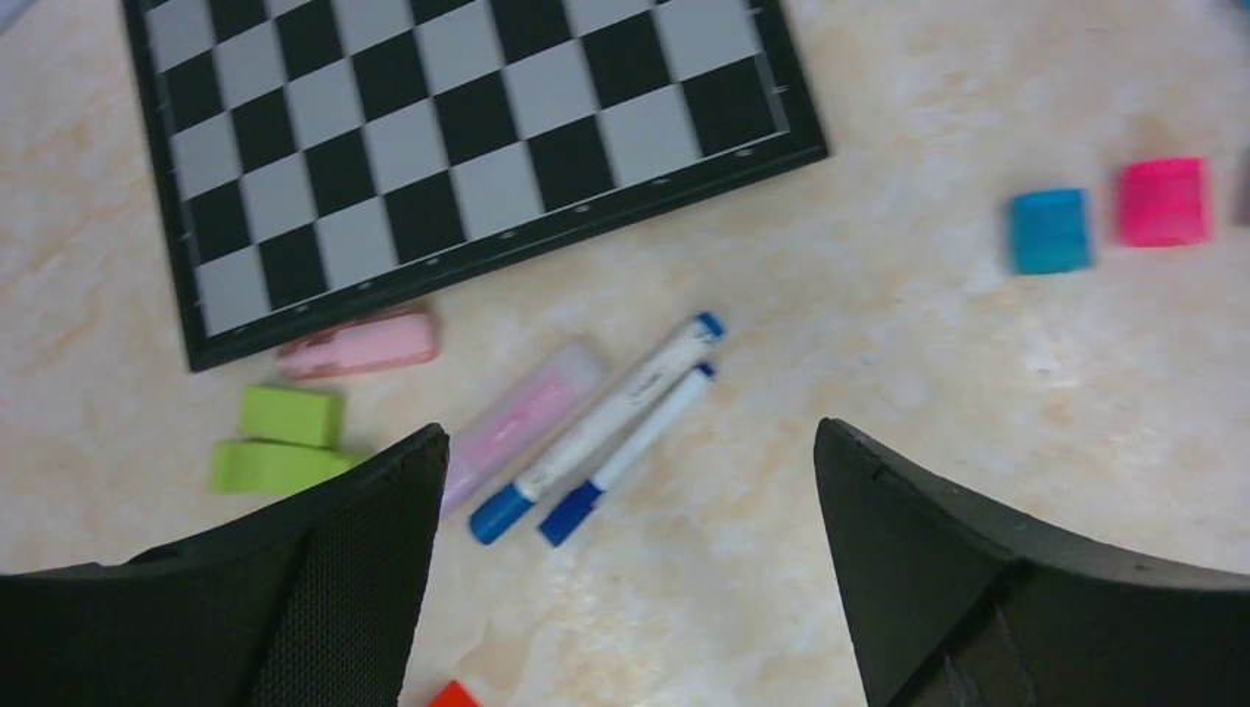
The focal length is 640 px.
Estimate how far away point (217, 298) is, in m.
0.310
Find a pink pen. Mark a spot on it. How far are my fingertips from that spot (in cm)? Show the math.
Where the fingertips would meet: at (635, 436), depth ≈ 14.9 cm
Pink pen: at (526, 413), depth ≈ 28.0 cm
Ahead = object depth - fingertip depth = 28.0 - 14.9 = 13.1 cm
Right of the fingertips ≈ -4.8 cm
Down from the fingertips ≈ 0.7 cm
Distance = sqrt(ahead^2 + right^2 + down^2) = sqrt(13.1^2 + (-4.8)^2 + 0.7^2) = 14.0 cm
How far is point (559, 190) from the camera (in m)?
0.275
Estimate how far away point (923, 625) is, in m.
0.093
